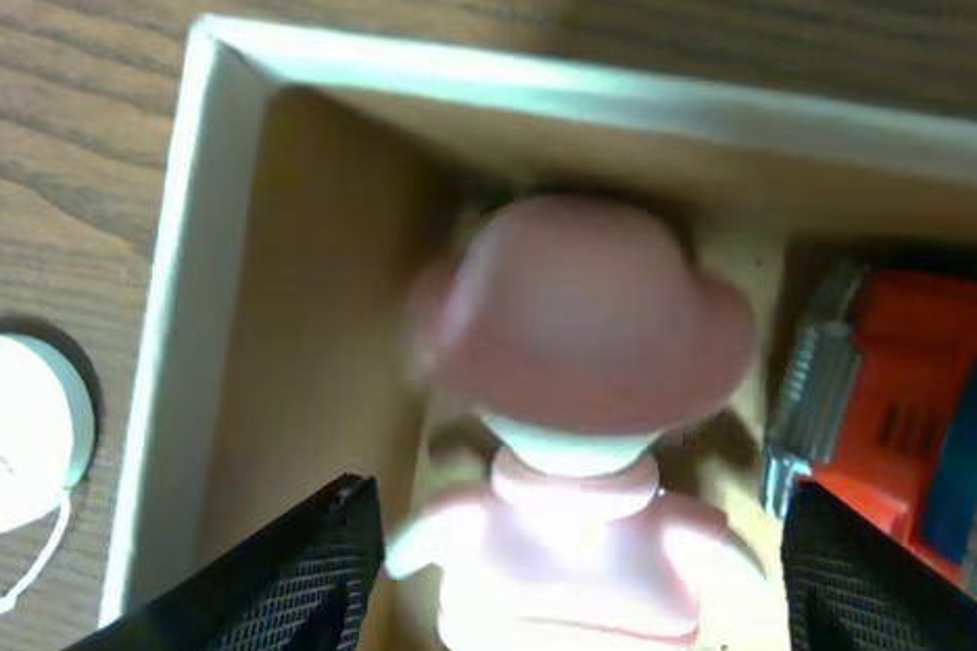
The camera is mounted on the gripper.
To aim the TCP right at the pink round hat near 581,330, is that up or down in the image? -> Up.
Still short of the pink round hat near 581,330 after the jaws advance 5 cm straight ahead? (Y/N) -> N.
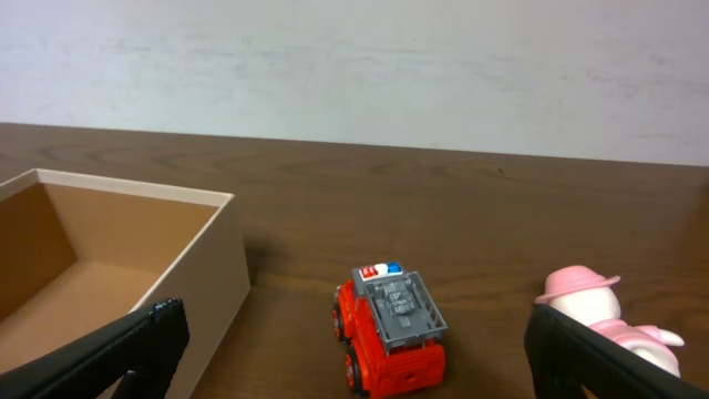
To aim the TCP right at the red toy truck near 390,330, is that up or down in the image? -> Down.
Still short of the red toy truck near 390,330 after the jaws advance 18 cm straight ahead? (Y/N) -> N.
